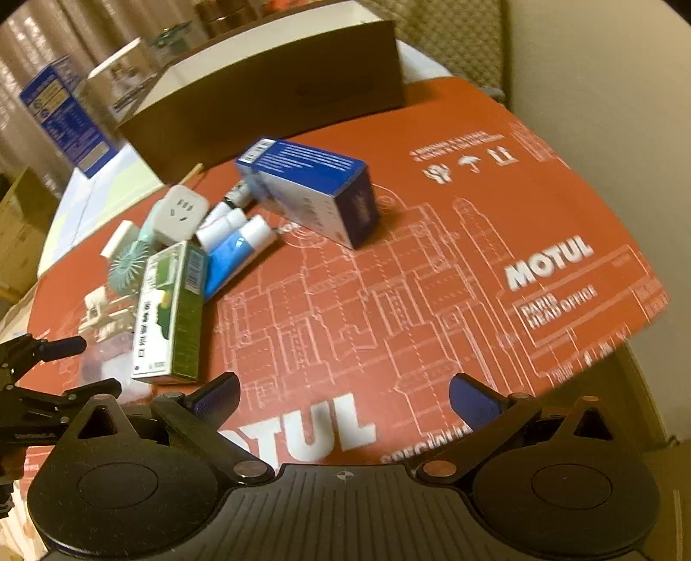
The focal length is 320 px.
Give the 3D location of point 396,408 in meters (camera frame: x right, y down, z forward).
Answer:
(0.033, 0.069, 0.194)

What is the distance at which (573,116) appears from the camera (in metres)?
0.593

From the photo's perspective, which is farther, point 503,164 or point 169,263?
point 503,164

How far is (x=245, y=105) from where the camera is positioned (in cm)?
30.2

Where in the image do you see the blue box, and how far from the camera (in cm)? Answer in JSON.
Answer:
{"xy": [311, 190], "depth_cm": 21.0}

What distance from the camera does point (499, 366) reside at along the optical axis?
19.0 centimetres

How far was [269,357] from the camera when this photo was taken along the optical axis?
0.754 ft

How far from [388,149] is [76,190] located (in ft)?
2.175

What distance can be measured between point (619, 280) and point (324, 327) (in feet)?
0.788

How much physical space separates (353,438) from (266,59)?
35.0 cm

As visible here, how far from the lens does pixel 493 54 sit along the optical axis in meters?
0.637

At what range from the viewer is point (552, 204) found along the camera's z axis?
232 millimetres

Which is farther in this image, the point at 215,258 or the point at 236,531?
the point at 215,258

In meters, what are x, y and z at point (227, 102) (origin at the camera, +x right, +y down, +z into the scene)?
(-0.129, -0.217, 0.291)

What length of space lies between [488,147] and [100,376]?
0.462 meters

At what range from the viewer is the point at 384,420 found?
19.3 centimetres

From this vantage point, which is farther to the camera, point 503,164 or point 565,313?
point 503,164

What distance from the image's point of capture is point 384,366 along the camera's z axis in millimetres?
209
